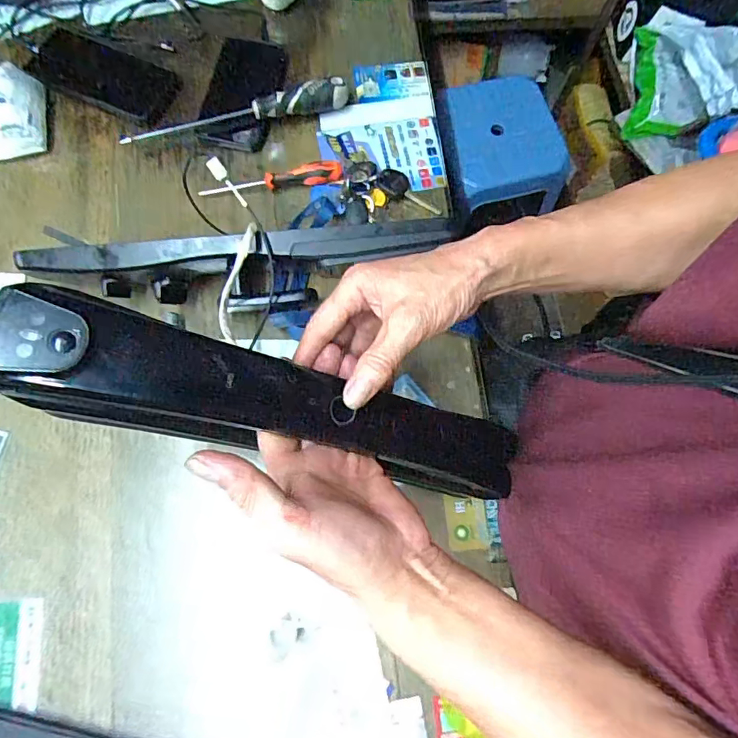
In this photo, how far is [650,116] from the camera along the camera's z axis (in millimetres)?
960

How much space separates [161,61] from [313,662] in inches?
27.88

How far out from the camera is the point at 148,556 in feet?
1.52

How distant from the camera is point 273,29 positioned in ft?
2.09

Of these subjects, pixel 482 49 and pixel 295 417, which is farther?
pixel 482 49

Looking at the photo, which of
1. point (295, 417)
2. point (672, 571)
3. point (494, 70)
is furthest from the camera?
point (494, 70)

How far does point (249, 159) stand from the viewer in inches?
22.84

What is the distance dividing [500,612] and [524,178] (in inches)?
36.60

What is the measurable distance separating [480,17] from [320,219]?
2.584 ft

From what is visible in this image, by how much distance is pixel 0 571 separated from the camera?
46.1 cm

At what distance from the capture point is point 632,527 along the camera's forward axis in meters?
0.26

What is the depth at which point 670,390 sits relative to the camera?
0.27m

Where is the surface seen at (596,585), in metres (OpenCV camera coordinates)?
(0.142, 0.135, 0.310)

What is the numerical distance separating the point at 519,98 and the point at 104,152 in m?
0.86

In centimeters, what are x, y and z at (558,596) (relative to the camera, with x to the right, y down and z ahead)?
(13.6, 16.4, 35.8)

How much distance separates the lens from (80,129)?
1.954ft

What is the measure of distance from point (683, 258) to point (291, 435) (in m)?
0.27

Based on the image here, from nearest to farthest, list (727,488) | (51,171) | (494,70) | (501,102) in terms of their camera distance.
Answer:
(727,488)
(51,171)
(501,102)
(494,70)

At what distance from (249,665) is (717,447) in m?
0.41

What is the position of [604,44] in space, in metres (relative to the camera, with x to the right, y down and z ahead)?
(0.493, -0.680, 1.041)

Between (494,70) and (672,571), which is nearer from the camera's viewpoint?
(672,571)

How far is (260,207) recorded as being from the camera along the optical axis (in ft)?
1.87

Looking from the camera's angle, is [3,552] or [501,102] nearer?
[3,552]
